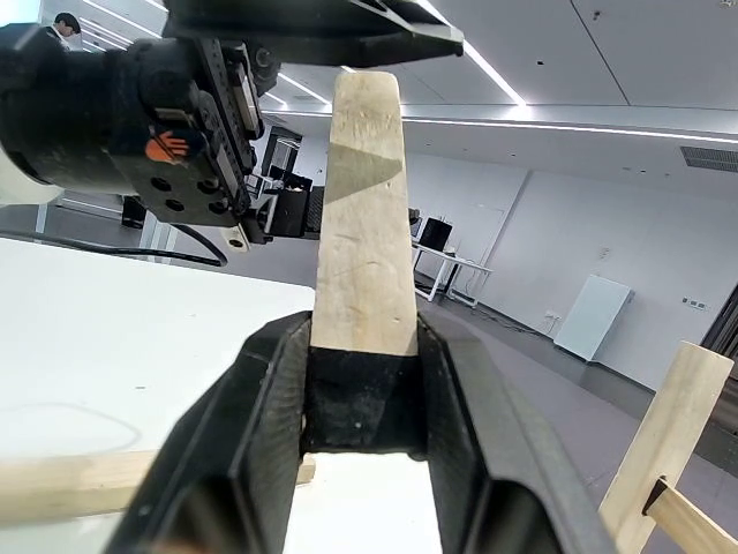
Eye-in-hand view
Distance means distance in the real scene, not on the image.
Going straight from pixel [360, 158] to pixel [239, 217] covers seventy millimetres.
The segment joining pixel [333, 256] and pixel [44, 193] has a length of one hundred forty-eight millimetres.
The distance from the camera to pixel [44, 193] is one hundred fifty-four millimetres.
